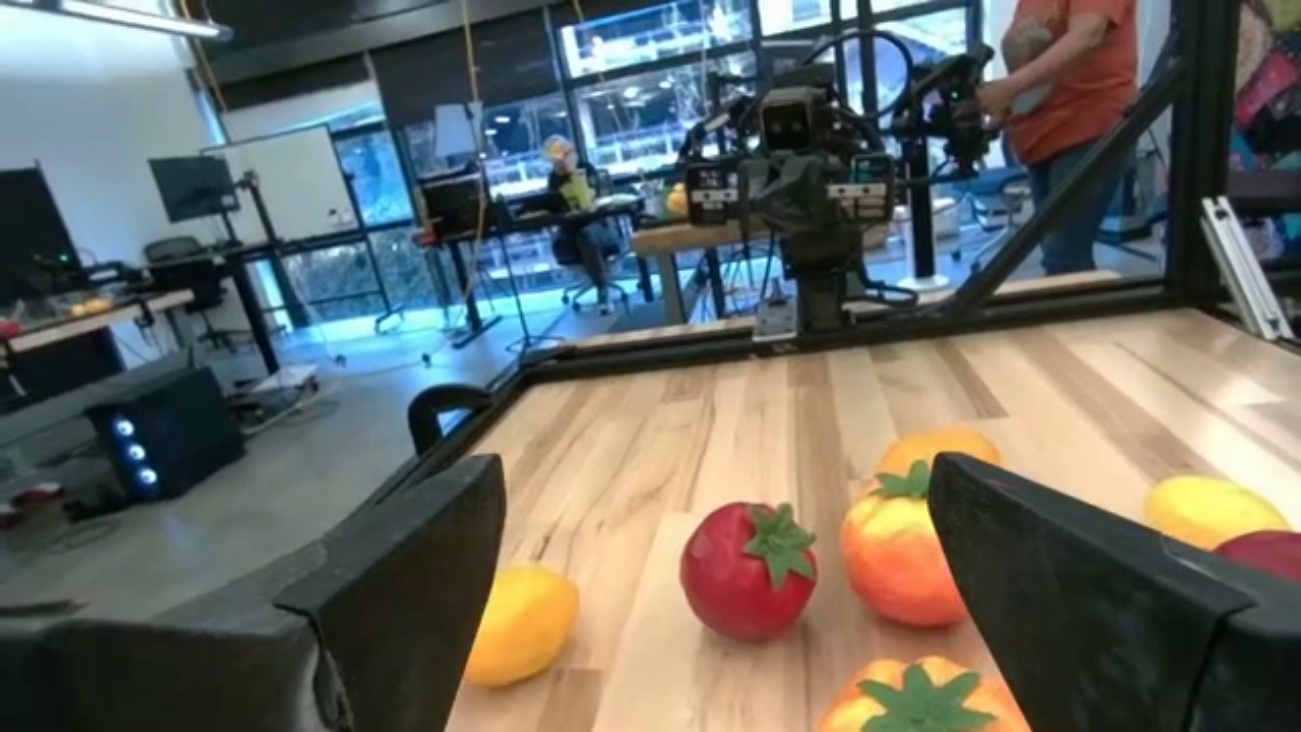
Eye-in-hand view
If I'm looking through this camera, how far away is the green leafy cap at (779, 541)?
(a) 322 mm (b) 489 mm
a
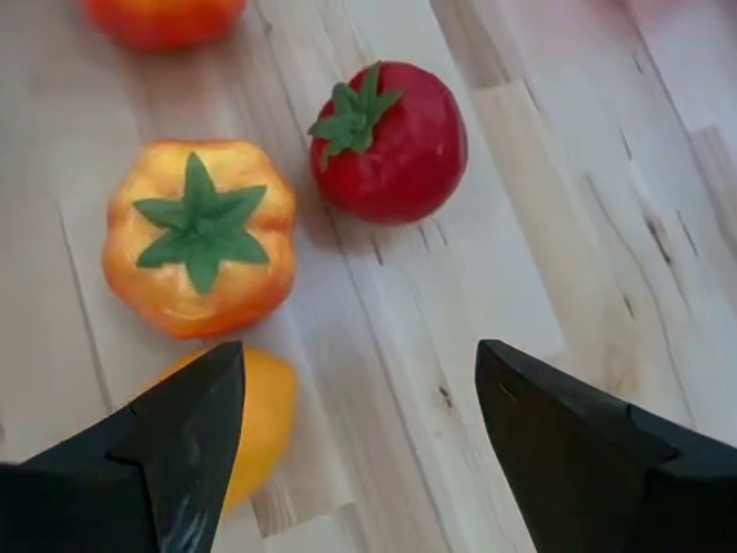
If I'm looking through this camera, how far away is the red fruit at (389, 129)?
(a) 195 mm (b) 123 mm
a
